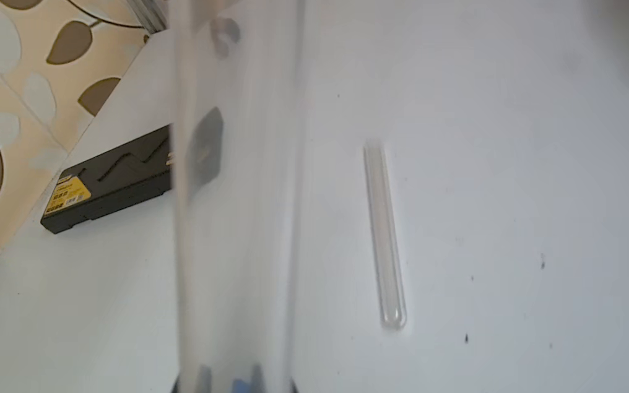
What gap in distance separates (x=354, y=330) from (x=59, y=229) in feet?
1.281

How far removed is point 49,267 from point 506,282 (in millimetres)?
458

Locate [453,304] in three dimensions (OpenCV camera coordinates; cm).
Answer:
(8.0, 6.0, 28.0)

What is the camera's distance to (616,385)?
0.776 ft

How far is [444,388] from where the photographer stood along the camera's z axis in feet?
0.843

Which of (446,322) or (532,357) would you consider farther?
(446,322)

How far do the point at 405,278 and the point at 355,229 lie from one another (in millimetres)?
53

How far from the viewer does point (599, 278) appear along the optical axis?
0.867 ft

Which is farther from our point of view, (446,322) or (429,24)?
(429,24)

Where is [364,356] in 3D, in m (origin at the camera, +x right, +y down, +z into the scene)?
(0.027, 0.092, 0.279)

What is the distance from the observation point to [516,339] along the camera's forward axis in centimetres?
26.0

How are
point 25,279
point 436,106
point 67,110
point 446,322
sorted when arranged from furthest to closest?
1. point 67,110
2. point 25,279
3. point 436,106
4. point 446,322

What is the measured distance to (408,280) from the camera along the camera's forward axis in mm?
298

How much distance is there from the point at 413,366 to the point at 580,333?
0.279ft

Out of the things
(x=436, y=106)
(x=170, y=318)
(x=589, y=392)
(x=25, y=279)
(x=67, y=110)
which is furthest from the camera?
(x=67, y=110)

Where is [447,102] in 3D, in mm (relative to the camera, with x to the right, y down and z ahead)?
(108, -77, 374)

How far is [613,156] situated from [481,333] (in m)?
0.138

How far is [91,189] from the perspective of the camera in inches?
18.24

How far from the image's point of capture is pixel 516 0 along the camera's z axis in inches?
16.34

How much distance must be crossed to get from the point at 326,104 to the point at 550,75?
0.184 m

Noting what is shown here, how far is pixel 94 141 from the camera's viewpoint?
1.932 ft

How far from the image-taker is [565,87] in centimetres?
34.2

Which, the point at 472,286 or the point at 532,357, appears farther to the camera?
the point at 472,286
